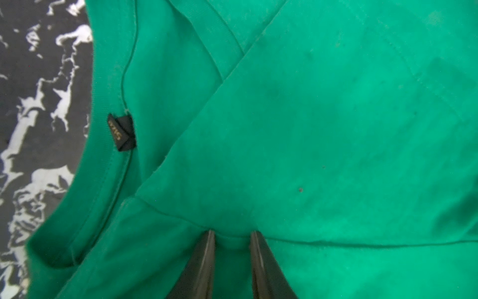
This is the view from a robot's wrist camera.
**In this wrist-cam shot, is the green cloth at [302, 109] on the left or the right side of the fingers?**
Right, judging by the image.

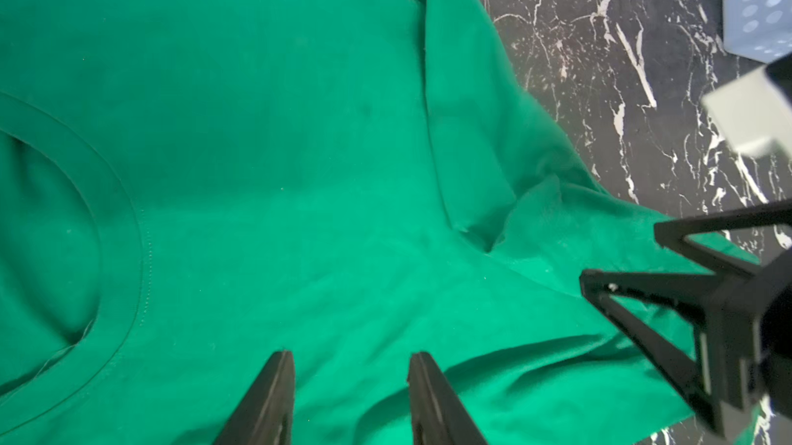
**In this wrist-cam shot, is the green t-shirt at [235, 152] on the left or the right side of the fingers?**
Left, judging by the image.

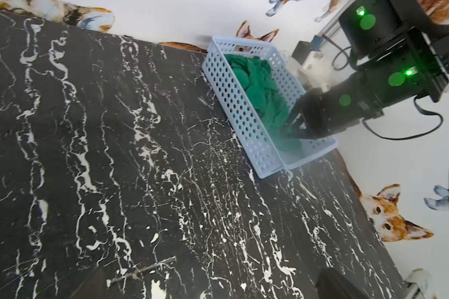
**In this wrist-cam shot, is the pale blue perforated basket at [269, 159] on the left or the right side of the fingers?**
Right, judging by the image.

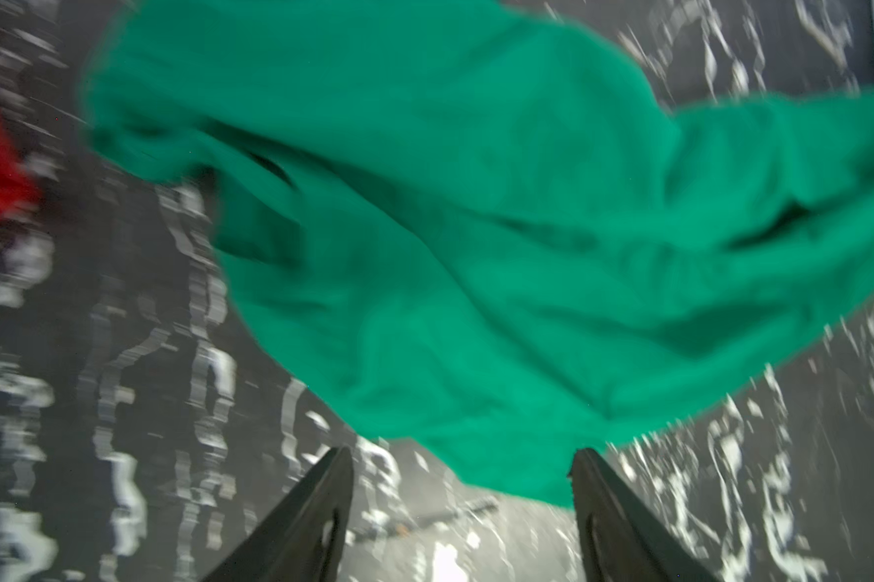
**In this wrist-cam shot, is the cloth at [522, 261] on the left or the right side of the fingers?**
Right, judging by the image.

